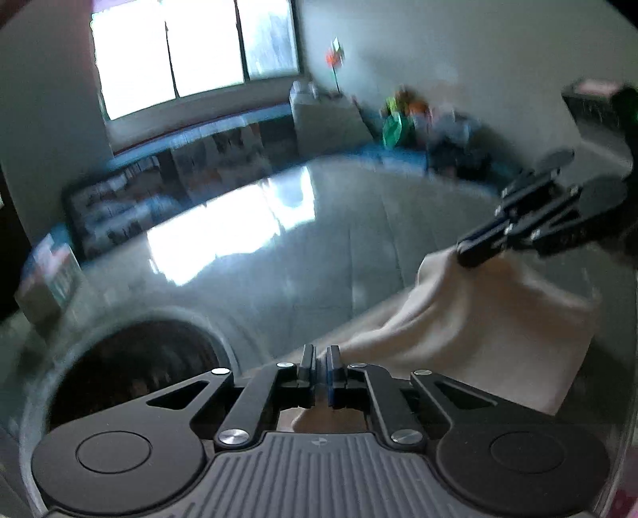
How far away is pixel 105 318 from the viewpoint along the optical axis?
304 mm

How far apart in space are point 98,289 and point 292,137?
1.951 m

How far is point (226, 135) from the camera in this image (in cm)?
163.0

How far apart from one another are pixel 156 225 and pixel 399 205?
4.339 feet

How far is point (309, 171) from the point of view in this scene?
0.645 metres

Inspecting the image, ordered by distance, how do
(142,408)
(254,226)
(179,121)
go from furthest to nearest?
1. (179,121)
2. (254,226)
3. (142,408)

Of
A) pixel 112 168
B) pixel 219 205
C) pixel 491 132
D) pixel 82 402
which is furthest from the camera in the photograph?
pixel 491 132

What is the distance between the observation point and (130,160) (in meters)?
1.385

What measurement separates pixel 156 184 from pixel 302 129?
1.075 meters

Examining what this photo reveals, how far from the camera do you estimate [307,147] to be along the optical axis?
6.536 feet

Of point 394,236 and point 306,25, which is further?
point 306,25

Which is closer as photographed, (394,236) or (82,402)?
(82,402)

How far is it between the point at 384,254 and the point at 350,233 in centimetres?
6.8

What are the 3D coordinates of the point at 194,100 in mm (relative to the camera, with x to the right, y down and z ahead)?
(-1070, -1526, 2017)

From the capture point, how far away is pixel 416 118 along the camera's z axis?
1709 millimetres

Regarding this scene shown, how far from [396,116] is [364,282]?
1.952 metres

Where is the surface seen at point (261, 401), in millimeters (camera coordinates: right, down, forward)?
(-17, 35, 80)

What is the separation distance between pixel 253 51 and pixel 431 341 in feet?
10.218

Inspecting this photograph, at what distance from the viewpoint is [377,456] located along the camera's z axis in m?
0.054

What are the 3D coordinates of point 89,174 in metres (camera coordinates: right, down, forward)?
(-1.425, -0.653, 1.325)

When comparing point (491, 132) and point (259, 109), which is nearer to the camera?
point (491, 132)

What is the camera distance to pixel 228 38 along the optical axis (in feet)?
6.492

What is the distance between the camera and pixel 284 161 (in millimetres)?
1970
